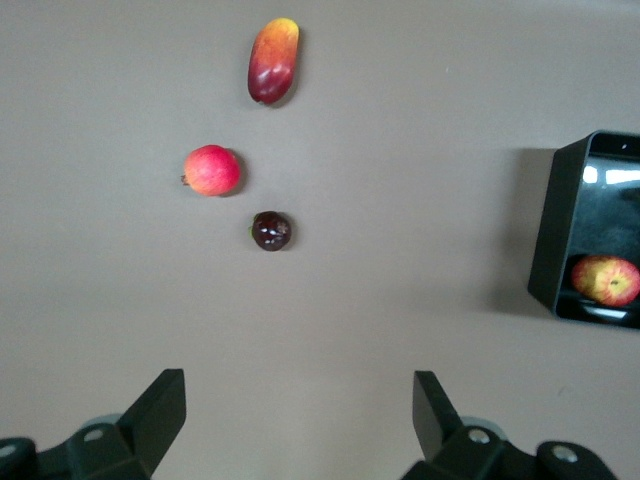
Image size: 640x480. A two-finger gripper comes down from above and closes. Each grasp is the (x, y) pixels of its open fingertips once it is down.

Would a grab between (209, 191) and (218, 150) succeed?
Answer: No

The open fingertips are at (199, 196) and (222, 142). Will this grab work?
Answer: Yes

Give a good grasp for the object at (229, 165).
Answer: [[209, 200], [217, 140]]

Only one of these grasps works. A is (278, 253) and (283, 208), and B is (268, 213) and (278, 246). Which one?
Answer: A

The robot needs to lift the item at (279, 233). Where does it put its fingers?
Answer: [[264, 205], [284, 254]]

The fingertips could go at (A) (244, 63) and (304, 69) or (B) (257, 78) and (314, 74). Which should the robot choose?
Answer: A

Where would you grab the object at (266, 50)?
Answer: [[247, 60], [302, 67]]

